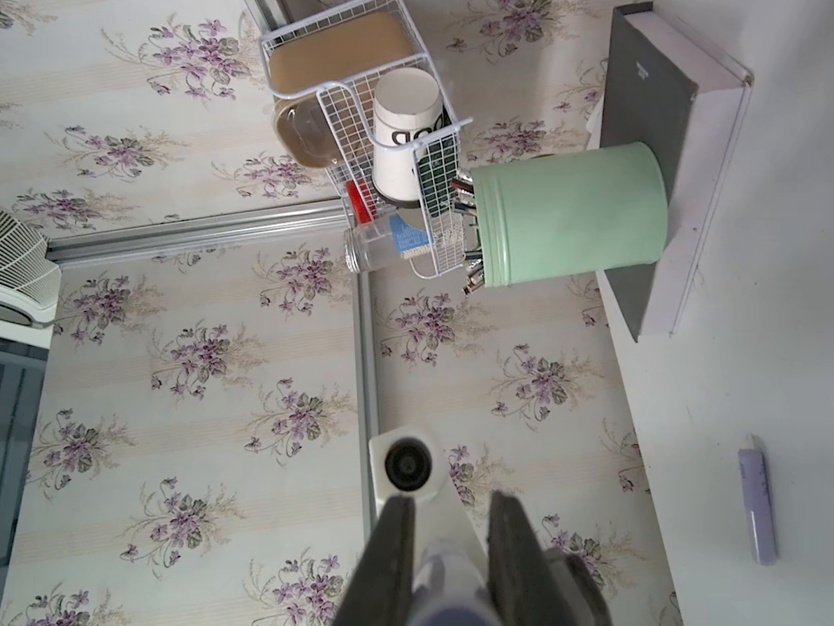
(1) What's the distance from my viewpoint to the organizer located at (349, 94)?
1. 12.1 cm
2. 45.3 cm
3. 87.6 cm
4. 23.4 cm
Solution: 2. 45.3 cm
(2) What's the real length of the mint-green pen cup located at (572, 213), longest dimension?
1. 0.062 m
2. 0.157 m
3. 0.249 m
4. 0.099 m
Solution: 2. 0.157 m
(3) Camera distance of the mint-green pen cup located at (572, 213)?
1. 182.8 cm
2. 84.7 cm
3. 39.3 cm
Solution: 3. 39.3 cm
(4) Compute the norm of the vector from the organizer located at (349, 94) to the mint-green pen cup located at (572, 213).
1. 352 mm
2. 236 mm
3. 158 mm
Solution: 2. 236 mm
